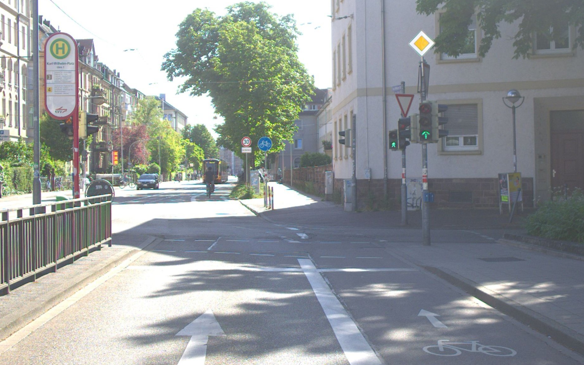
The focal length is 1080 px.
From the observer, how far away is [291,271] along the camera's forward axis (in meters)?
17.2

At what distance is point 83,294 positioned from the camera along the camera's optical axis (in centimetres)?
1349

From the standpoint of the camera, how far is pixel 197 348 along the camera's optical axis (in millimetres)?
9441

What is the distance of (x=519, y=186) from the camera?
32.0 m

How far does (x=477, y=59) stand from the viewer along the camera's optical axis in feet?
116

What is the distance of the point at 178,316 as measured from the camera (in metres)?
11.5

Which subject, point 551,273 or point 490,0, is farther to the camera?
point 490,0

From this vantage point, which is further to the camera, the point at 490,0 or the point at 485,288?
the point at 490,0

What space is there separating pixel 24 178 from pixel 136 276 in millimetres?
60466

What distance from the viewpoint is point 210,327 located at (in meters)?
10.7

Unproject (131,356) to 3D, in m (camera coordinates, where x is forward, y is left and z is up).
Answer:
(9.07, 1.35, -1.45)

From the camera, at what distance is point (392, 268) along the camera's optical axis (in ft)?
58.8

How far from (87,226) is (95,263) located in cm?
59

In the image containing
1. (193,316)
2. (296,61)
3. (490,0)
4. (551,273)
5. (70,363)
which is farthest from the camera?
(296,61)

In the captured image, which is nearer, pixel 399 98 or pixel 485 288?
pixel 485 288

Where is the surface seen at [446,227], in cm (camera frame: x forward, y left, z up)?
(3050, -435, -126)

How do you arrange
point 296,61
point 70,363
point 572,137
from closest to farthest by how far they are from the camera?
1. point 70,363
2. point 572,137
3. point 296,61

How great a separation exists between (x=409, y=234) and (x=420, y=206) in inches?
339

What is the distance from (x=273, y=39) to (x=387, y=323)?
213ft

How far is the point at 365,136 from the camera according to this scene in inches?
1447

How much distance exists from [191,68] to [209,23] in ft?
11.8

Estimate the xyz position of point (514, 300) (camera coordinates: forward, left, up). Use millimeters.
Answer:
(12548, -2571, -1354)

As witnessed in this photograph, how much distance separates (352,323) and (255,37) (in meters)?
56.0
